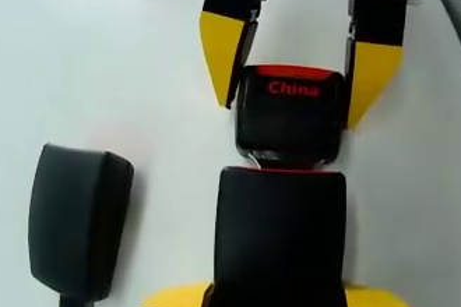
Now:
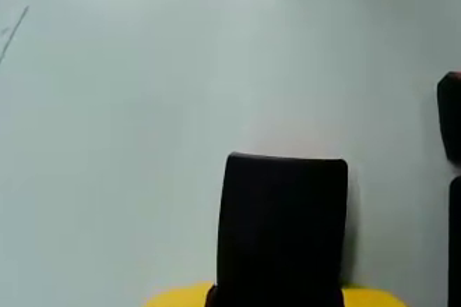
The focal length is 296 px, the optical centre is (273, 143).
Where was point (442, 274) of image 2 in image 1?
hidden
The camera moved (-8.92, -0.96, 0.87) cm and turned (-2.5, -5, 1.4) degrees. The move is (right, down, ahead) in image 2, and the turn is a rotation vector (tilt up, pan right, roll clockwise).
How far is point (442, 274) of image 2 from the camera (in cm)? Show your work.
Same point in image 1: hidden, so can't triangulate
Depth by eye: about 11.9 cm
